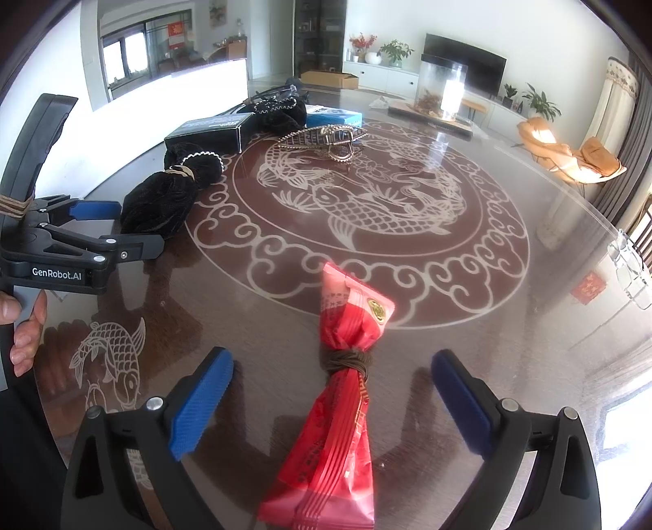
The point at <141, 185> and the point at <393, 376>: which is further from the camera? Tell me briefly.
Looks like the point at <141, 185>.
In the actual world, the point at <393, 376> is how far from the point at <444, 171>? Tell me briefly.
22.4 cm or so.
What distance is the point at <444, 171> from the camera at? Tell me briefly.
I'd say 23.3 cm.
